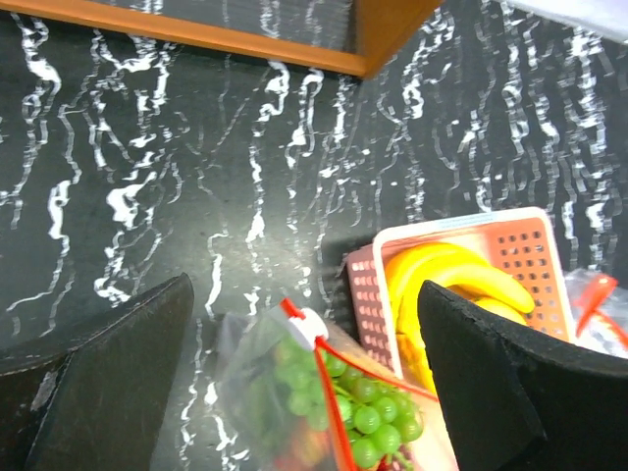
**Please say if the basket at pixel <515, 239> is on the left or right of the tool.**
Right.

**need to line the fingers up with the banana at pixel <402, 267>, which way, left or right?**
Right.

